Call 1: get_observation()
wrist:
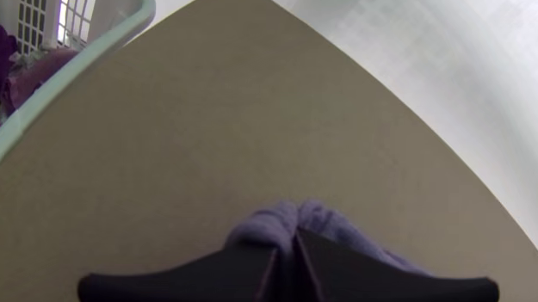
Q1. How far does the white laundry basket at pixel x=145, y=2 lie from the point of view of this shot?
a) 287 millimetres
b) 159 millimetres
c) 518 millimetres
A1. a)

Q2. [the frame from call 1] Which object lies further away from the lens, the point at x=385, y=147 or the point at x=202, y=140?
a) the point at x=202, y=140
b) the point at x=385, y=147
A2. b)

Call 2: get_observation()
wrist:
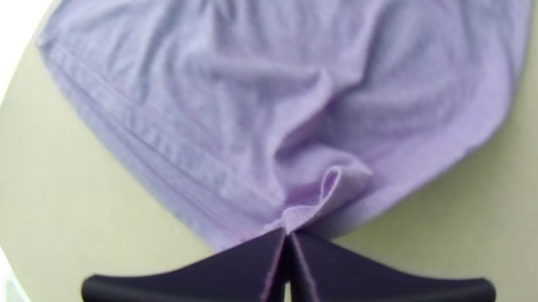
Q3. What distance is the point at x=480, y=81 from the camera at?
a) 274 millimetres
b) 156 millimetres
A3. b)

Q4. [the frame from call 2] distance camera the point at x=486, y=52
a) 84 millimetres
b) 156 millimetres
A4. b)

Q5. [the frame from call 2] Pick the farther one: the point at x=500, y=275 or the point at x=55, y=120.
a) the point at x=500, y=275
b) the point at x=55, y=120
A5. b)

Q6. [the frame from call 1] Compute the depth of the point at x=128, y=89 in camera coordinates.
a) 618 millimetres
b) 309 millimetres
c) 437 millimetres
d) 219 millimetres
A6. d)

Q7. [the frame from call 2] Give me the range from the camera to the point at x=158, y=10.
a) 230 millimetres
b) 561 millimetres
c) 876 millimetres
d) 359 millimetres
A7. a)

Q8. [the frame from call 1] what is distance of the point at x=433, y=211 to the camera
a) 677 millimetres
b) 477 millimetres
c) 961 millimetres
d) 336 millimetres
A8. d)

